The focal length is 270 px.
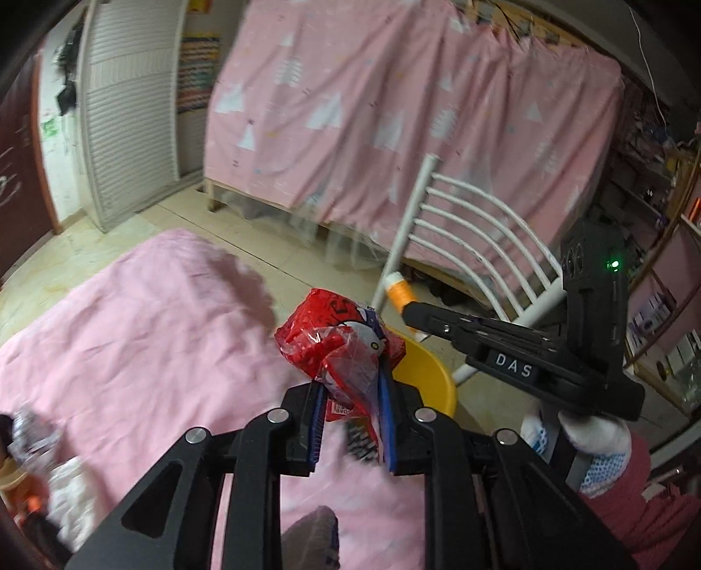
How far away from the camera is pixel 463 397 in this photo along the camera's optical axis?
1.095 m

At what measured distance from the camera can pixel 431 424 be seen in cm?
7.3

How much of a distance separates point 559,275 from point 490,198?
0.601ft

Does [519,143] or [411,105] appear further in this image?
[411,105]

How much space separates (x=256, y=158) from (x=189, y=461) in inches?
58.91

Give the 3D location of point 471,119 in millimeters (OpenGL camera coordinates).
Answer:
(504, 760, -872)

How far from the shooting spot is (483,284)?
0.470m

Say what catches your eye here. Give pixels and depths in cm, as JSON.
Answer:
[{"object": "yellow bowl", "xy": [432, 377], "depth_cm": 38.3}, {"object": "pink cloth", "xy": [145, 316], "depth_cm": 19.0}, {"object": "red snack wrapper", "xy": [340, 347], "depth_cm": 10.3}]

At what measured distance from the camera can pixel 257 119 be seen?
1.120 meters

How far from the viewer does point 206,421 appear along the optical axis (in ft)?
0.489

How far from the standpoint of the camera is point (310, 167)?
1.182 meters

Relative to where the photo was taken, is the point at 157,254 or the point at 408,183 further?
the point at 408,183

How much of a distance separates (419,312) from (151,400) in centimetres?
21.0

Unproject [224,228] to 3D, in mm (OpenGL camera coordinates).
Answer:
(-798, 439, -1517)

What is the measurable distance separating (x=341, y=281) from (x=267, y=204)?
67.5 centimetres

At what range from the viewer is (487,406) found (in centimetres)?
107.8

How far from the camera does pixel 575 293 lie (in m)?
0.140
